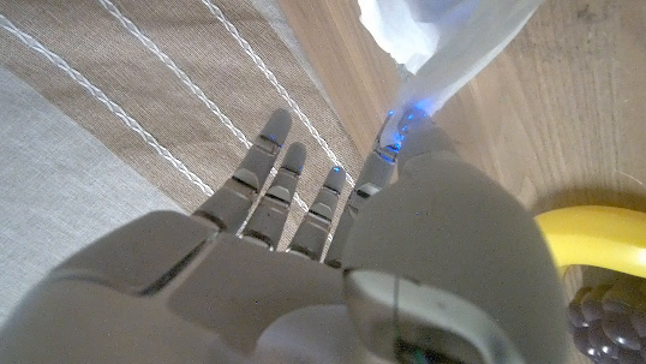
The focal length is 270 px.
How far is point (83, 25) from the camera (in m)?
0.382
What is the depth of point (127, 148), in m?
0.437
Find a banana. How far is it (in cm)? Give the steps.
Pixel: (621, 239)
Edges: (616, 269), (620, 208)
Apparent size = sqrt((620 - 616)^2 + (269 - 208)^2) = 61 px
Actual size ≈ 3.8 cm
Depth = focal length * actual size / apparent size = 270 * 3.8 / 61 = 16.8 cm
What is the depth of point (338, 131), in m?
0.543
